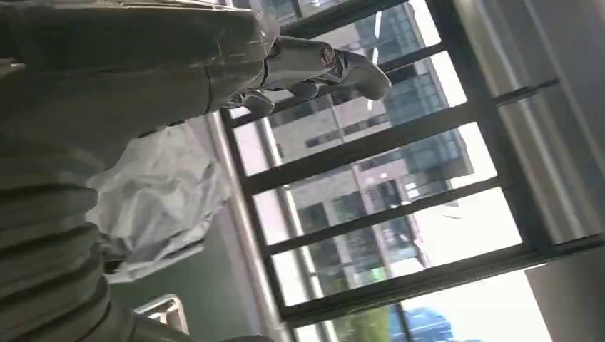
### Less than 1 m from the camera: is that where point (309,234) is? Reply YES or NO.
NO

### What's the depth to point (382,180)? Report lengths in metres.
approximately 2.35 m

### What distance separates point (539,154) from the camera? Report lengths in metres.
approximately 2.07 m

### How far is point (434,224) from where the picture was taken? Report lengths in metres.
approximately 2.31 m

